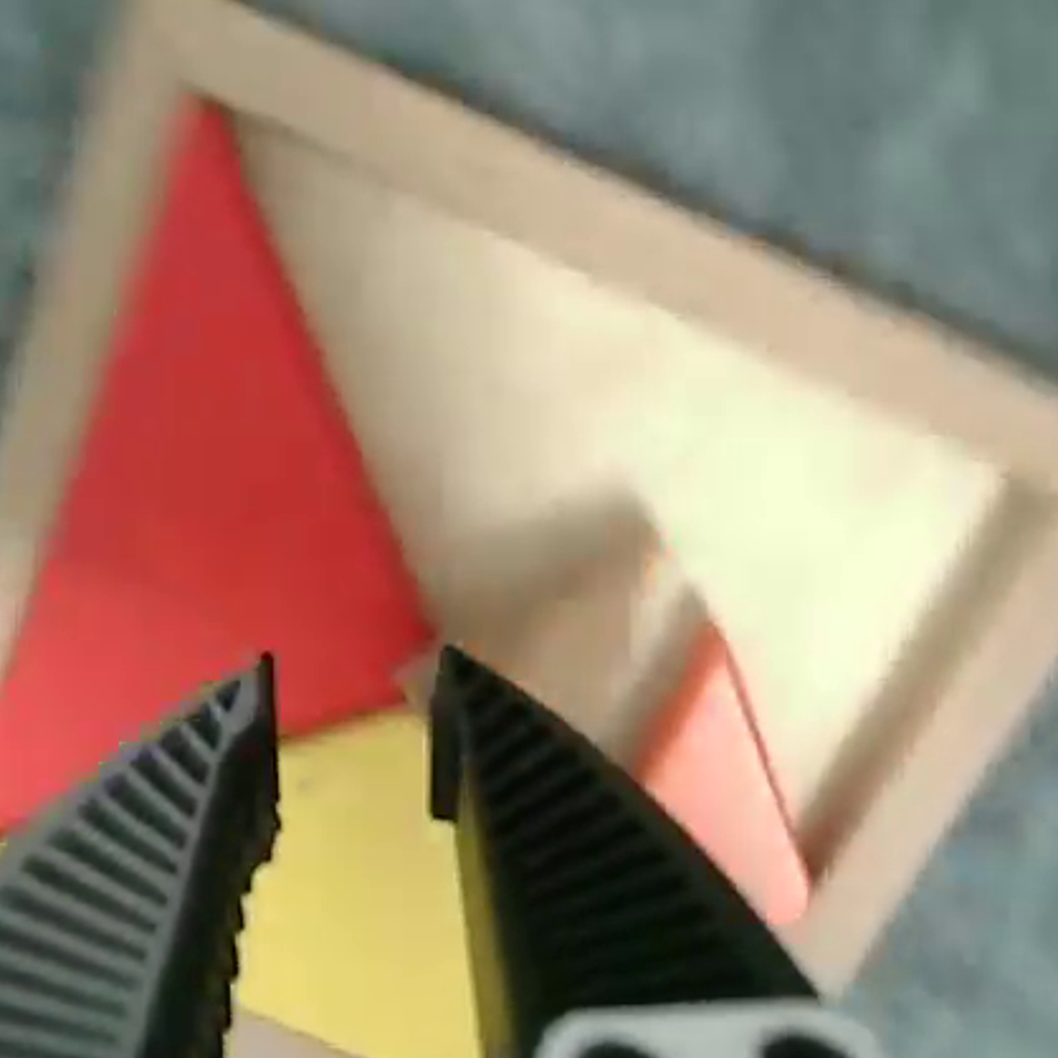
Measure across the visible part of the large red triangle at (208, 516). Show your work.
Physical span ≈ 4.1 cm
Edges: (73, 471), (416, 585)
Span in the image = √((416 − 73)² + (585 − 471)²) = 361 px
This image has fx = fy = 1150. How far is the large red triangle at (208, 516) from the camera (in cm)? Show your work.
Distance from the camera = focal length × physical span ÷ span in the image = 1150 × 4.1 ÷ 361 = 13.1 cm
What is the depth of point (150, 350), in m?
0.125
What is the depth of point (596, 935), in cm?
8.7
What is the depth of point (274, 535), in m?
0.130
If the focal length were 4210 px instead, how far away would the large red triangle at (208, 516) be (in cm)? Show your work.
Distance from the camera = focal length × physical span ÷ span in the image = 4210 × 4.1 ÷ 361 = 47.8 cm
